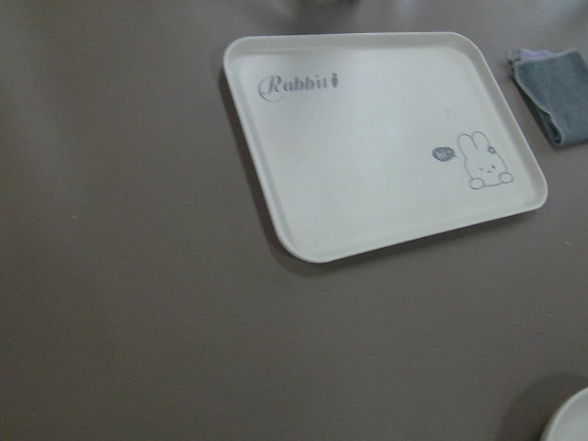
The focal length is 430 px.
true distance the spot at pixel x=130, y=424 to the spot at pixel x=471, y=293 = 11.7 inches.
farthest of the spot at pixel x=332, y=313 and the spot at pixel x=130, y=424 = The spot at pixel x=332, y=313.
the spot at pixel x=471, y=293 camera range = 15.3 inches.
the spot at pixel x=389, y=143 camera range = 16.5 inches.
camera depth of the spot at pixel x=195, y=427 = 11.4 inches.
